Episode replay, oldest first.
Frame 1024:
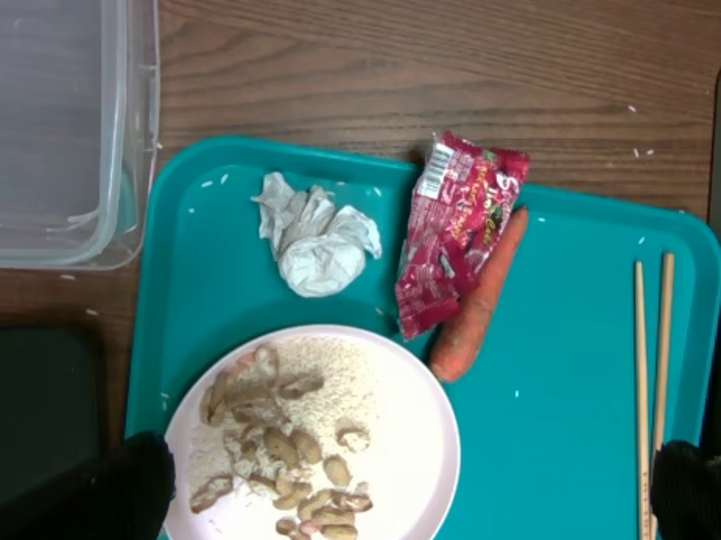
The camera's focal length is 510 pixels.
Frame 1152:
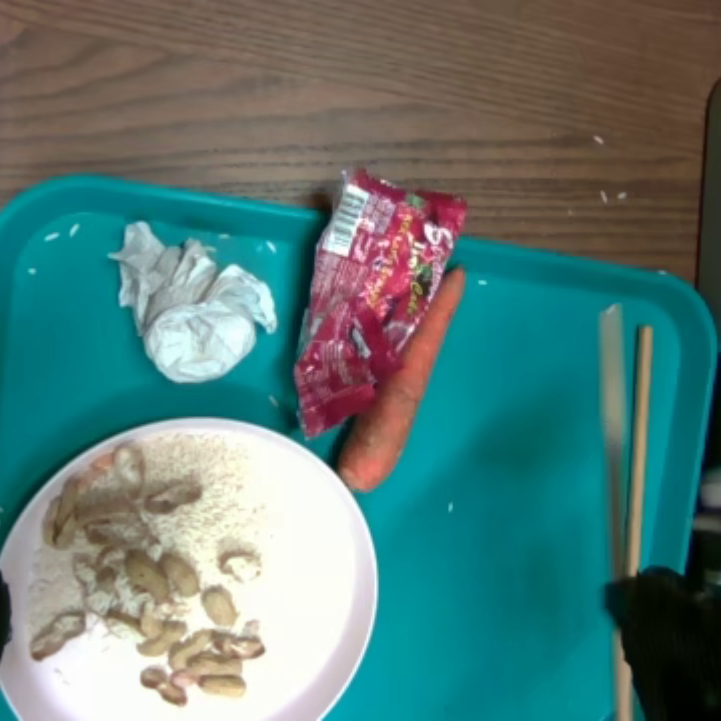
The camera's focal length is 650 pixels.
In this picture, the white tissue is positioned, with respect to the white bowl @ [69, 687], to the right.
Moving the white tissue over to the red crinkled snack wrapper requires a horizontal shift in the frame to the right.
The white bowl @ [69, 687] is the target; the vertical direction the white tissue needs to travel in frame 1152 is down.
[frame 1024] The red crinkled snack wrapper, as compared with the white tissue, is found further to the right in the image.
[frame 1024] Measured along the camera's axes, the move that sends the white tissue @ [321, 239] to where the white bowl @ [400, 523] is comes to 5 centimetres to the right, 19 centimetres down and 5 centimetres forward.
